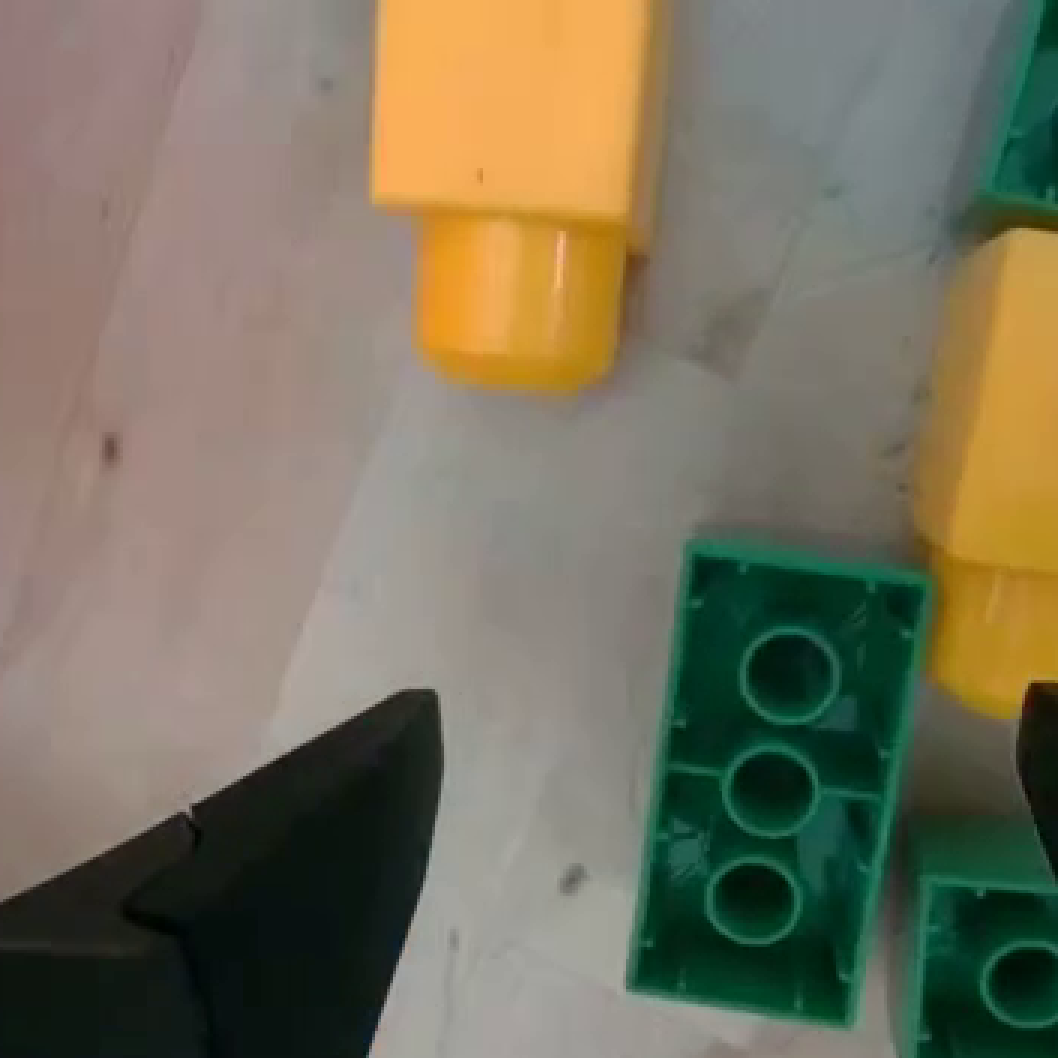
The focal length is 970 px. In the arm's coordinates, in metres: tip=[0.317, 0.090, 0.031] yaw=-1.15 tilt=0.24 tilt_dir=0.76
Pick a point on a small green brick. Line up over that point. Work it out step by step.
Small green brick: at (1002, 1017)
Going straight down, the gripper lands at: (723, 683)
Gap right in the picture: about 0.036 m
Gap up in the picture: about -0.044 m
Picture right, in the arm's axes = (cos(yaw), sin(yaw)) = (cos(-1.15), sin(-1.15)) = (0.408, -0.913)
Picture up, in the arm's axes = (-sin(yaw), cos(yaw)) = (0.913, 0.408)
Move = gap right * picture right + gap up * picture up = 0.036 * (0.408, -0.913) + (-0.044) * (0.913, 0.408) = (-0.025, -0.051) m
Goal = tip + move = (0.317, 0.090) + (-0.025, -0.051) = (0.292, 0.039) m
Length of the move = sqrt((-0.025)^2 + (-0.051)^2) = 0.057 m
Lined up before moving (within 0.02 m)? 0.057 >= 0.02, so no
